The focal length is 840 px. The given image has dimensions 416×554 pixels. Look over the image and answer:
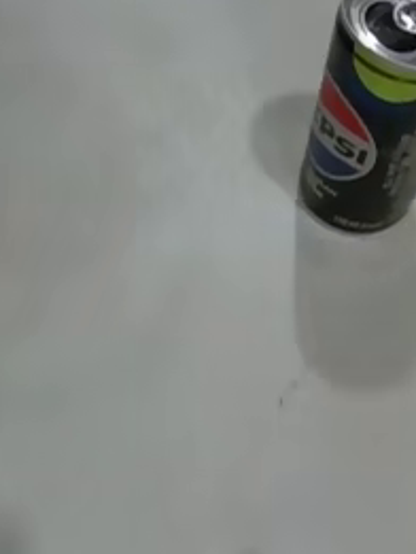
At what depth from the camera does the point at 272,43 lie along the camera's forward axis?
1.342ft

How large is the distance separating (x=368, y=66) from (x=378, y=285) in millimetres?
102

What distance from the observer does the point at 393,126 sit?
29.4cm

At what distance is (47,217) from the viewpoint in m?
0.351

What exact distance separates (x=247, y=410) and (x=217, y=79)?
0.533ft

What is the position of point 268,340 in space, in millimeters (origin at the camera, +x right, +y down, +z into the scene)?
(24, 26, 332)

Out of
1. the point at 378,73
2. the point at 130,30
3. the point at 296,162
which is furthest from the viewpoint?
the point at 130,30

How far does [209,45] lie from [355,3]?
132 mm

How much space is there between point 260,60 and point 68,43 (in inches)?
3.52

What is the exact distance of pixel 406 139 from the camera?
0.988 ft

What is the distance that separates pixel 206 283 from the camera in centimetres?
34.2

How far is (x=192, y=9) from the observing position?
0.415m

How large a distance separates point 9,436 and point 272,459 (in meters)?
0.097

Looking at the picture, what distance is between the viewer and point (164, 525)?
11.53 inches

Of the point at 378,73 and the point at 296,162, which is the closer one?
the point at 378,73

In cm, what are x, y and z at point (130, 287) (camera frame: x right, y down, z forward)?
(-3.1, 0.5, 33.8)

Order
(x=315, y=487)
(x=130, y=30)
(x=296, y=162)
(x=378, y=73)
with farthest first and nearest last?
1. (x=130, y=30)
2. (x=296, y=162)
3. (x=315, y=487)
4. (x=378, y=73)

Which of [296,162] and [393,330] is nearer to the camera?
[393,330]

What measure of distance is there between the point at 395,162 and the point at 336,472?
4.63 inches

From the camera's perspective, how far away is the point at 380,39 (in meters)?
0.277

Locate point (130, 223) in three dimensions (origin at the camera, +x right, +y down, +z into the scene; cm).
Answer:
(-3.2, -2.2, 35.3)

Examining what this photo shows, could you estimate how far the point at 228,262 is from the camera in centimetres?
34.8

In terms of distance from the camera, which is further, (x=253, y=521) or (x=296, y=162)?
(x=296, y=162)
